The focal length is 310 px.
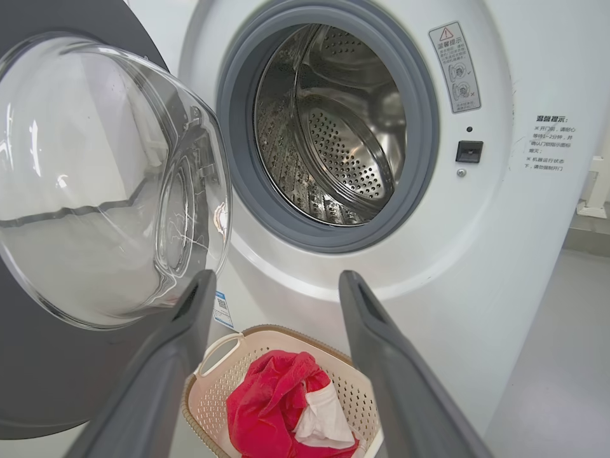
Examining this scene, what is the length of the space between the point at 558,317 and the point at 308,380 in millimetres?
686

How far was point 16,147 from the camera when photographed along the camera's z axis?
183 mm

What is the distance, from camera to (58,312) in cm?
21.5

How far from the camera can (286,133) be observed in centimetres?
75.9

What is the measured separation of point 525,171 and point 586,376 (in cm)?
57.6

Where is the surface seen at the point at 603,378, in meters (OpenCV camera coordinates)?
(0.563, 0.283, 0.634)

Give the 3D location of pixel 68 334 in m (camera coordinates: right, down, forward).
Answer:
(-0.186, 0.084, 0.224)

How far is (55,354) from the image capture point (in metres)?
0.215

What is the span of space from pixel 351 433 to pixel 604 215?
1062mm

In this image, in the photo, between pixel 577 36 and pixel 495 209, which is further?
pixel 495 209

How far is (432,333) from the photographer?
0.441 m

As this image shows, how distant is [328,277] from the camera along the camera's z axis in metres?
0.523

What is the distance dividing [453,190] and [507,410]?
1.496ft

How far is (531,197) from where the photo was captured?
1.044 ft

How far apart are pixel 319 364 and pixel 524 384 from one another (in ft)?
1.327

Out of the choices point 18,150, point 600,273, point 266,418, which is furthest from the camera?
point 600,273

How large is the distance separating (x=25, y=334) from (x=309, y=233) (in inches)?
15.43

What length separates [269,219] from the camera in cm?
54.4

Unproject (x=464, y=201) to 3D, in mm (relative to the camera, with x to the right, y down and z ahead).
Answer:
(173, -30, 367)

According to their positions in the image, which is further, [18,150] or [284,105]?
[284,105]

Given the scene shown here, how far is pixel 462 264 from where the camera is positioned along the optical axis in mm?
380

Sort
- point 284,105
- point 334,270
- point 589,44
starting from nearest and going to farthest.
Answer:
point 589,44 → point 334,270 → point 284,105

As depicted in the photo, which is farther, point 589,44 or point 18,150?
point 589,44
